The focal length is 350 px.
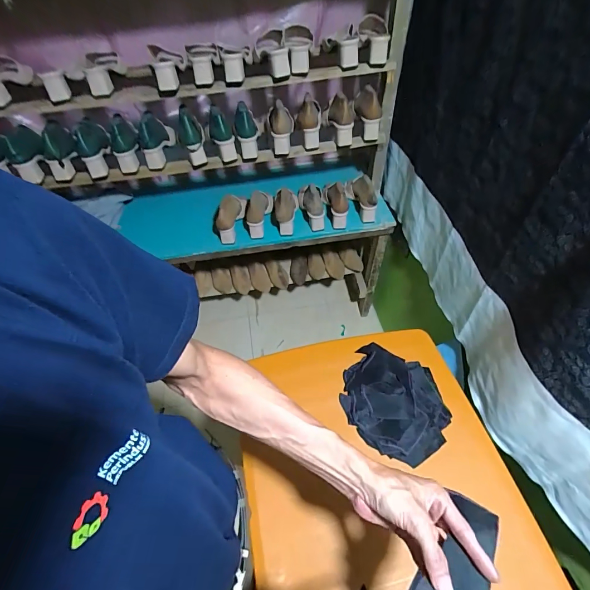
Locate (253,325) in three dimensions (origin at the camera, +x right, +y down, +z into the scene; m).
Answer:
(-0.219, 0.161, 1.825)

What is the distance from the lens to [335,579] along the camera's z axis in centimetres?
57.2

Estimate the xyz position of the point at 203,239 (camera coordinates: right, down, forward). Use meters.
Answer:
(-0.348, -0.211, 1.328)

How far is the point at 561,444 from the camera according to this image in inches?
25.09

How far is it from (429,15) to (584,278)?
0.818 metres

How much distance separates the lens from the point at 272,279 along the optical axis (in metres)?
1.620

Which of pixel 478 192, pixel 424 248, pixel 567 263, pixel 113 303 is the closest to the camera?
pixel 113 303

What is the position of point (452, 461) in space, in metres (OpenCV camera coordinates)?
(0.302, 0.319, 0.669)

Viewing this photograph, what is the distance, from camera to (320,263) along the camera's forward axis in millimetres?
1602

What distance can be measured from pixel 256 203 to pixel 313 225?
0.227 meters

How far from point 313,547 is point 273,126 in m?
1.123

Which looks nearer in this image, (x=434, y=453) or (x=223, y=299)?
(x=434, y=453)

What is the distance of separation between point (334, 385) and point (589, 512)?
20.25 inches

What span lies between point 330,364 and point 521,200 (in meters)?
0.532

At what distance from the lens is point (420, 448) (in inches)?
26.93

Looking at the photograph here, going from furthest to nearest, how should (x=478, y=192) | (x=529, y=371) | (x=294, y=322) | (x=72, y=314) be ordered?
1. (x=294, y=322)
2. (x=478, y=192)
3. (x=529, y=371)
4. (x=72, y=314)

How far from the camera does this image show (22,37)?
1.025m

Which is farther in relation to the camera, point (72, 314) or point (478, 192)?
point (478, 192)

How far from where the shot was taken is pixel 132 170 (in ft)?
3.496

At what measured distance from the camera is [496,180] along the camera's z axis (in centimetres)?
78.9

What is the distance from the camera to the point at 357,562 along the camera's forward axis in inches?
22.97

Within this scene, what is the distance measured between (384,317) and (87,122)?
54.48 inches

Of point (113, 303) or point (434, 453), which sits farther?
point (434, 453)
